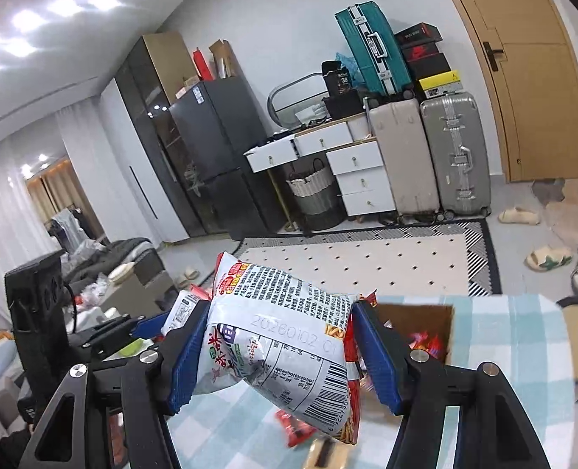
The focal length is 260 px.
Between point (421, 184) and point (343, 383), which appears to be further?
point (421, 184)

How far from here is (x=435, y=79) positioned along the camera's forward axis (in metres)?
1.27

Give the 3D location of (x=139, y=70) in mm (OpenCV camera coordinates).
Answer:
(-1816, -2037, 2333)

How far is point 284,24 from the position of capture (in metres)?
1.81

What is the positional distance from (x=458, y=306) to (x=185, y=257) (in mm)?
3083

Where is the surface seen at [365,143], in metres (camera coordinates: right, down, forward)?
(0.528, -0.628, 1.678)

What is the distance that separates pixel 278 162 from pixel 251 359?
209.1cm

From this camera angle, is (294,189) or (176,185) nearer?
(294,189)

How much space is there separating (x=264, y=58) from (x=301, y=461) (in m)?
2.76

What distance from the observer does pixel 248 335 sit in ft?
0.32

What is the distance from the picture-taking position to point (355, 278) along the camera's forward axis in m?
1.55

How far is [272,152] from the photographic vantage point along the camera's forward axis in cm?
205.4

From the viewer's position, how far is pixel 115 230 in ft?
10.92

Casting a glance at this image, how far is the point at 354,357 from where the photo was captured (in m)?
0.10

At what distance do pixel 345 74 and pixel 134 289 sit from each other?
2.04 metres

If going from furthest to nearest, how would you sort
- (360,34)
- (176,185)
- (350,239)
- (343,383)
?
(176,185) → (350,239) → (360,34) → (343,383)

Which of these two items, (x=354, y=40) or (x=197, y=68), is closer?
(x=354, y=40)

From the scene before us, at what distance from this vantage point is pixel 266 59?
2.10 m

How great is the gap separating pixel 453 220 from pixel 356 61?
1.28m

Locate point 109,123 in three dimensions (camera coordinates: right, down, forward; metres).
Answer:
(-2.723, -1.727, 3.021)

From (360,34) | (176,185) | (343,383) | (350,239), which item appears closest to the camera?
(343,383)

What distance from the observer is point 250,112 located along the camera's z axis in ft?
7.71

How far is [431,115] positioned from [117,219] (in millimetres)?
4072
